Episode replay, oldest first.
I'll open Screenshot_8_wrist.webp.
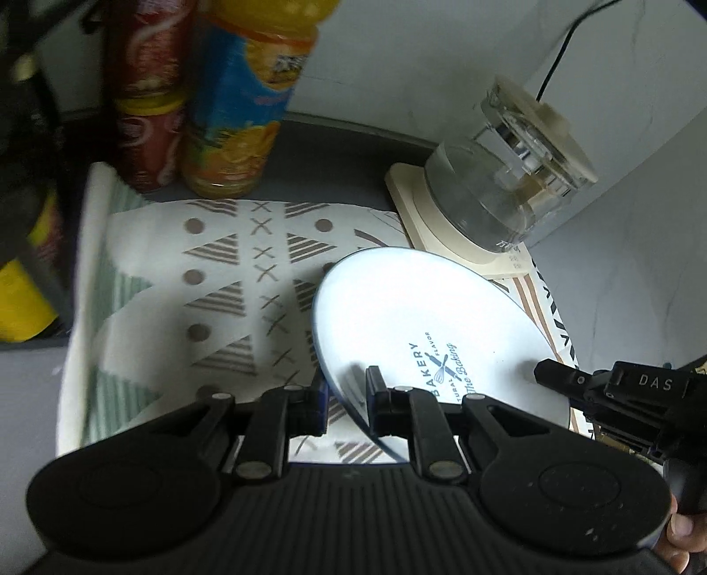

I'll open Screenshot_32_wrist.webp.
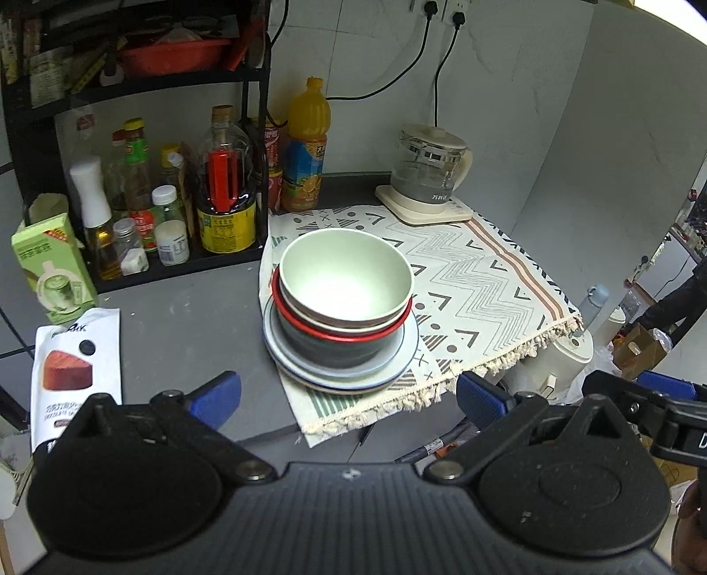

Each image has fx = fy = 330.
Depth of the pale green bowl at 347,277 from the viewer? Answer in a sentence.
The range from the camera to the pale green bowl at 347,277 is 43.6 centimetres.

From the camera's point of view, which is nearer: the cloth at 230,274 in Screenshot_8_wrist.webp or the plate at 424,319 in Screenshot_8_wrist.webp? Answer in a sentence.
Of the cloth at 230,274 in Screenshot_8_wrist.webp and the plate at 424,319 in Screenshot_8_wrist.webp, the one in front from the camera's view is the plate.

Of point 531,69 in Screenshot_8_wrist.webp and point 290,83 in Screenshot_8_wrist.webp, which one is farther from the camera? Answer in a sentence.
When point 290,83 in Screenshot_8_wrist.webp and point 531,69 in Screenshot_8_wrist.webp are compared by camera distance, the farther is point 531,69 in Screenshot_8_wrist.webp.

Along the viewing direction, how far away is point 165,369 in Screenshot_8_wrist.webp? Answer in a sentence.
Looking through the camera, point 165,369 in Screenshot_8_wrist.webp is about 20.1 centimetres away.

